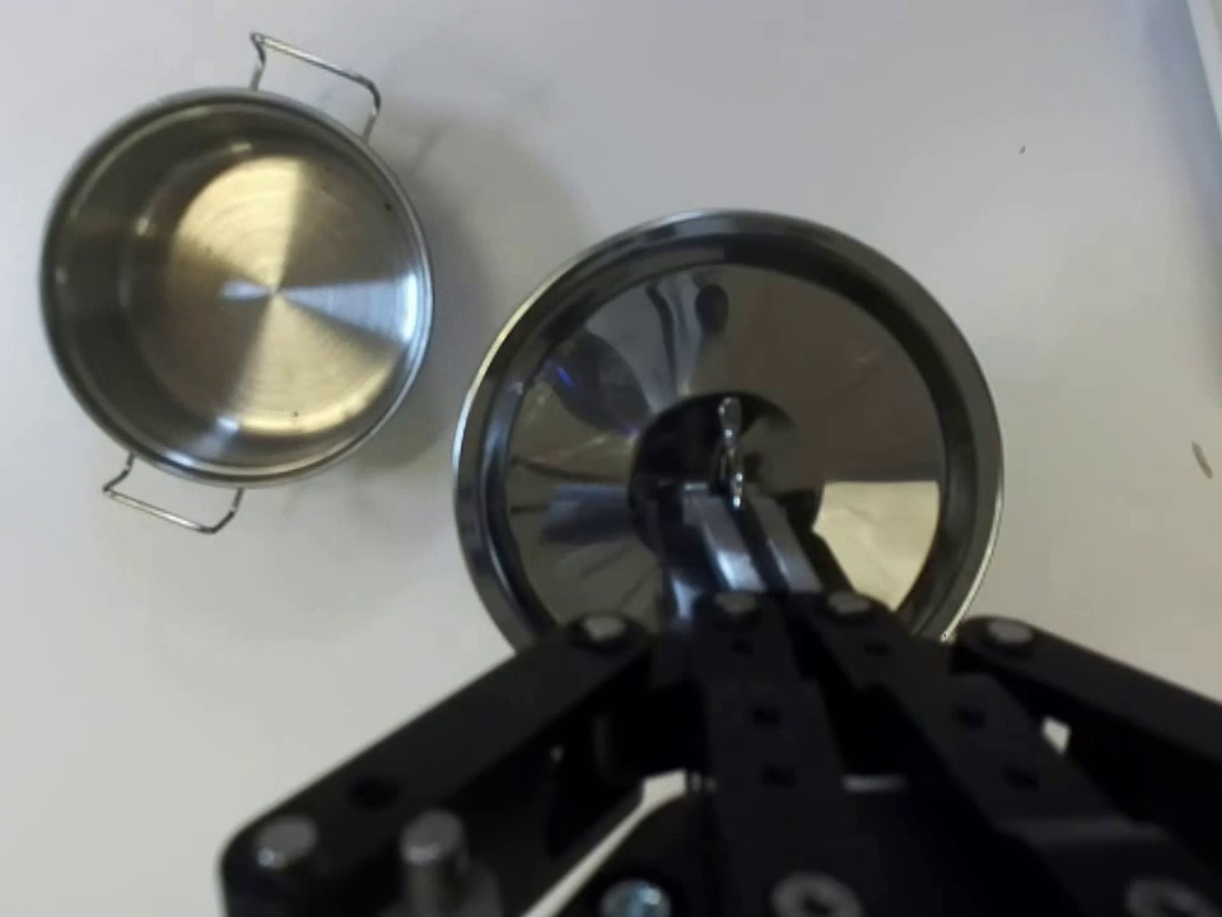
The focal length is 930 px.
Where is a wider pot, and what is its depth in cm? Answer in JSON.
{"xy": [234, 263], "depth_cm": 27.1}
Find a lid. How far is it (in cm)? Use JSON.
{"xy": [727, 313], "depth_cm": 17.7}
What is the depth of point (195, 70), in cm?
26.4
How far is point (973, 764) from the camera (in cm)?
9.1
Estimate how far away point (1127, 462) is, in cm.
28.6
